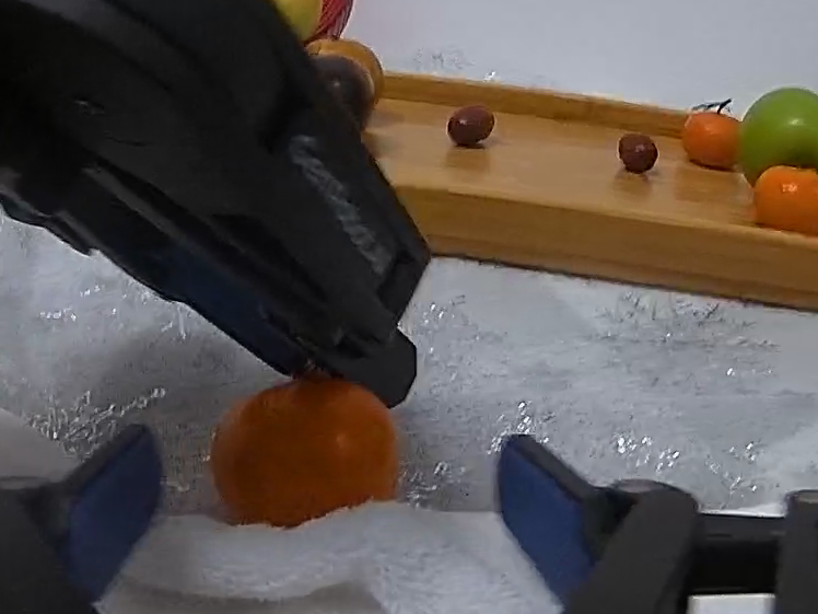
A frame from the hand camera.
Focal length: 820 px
What width must the gripper clear to close on the mandarin?

39 millimetres.

